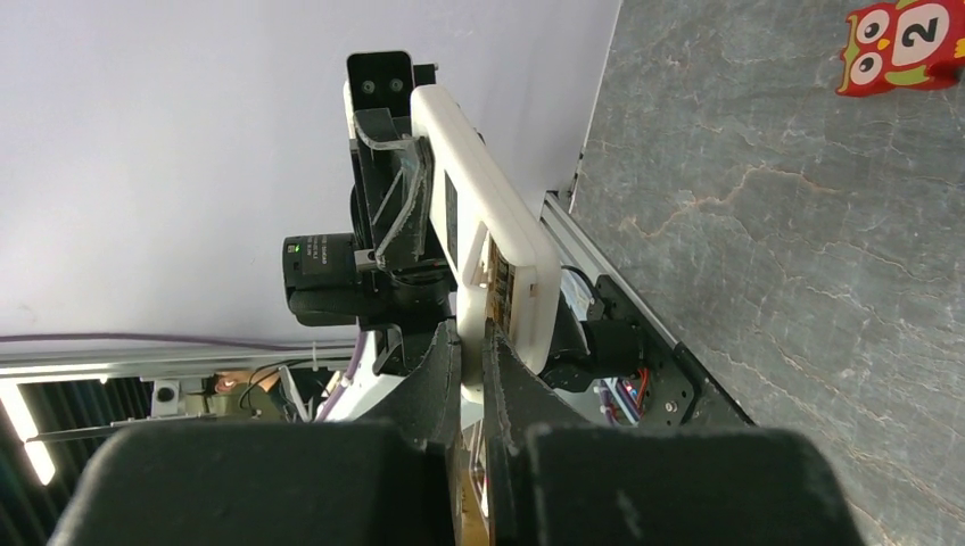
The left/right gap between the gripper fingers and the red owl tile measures 0.234m right.
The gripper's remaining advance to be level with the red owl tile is 0.182m.
